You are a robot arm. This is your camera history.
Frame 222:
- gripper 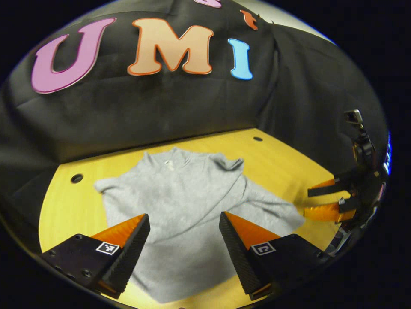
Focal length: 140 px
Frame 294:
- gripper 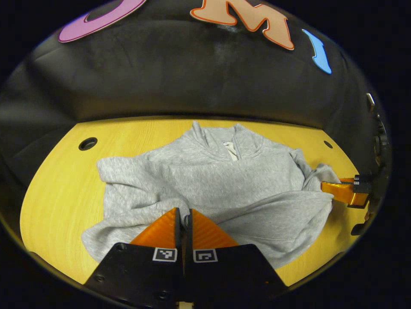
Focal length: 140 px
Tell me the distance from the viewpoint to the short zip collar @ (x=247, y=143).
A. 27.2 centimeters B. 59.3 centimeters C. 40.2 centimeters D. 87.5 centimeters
A
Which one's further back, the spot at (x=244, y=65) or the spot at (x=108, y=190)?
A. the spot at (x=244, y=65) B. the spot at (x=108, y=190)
A
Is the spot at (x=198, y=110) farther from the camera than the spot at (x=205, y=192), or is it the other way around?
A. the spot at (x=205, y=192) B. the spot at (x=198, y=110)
B
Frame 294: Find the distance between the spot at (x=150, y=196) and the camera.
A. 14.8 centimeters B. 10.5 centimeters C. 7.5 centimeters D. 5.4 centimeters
A
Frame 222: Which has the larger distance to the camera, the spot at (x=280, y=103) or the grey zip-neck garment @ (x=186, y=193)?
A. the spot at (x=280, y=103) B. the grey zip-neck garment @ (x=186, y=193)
A
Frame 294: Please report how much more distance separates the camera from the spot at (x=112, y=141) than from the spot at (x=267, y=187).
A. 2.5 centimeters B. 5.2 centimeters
B
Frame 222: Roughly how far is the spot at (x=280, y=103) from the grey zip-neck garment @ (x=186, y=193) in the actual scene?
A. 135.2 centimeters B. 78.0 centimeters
B
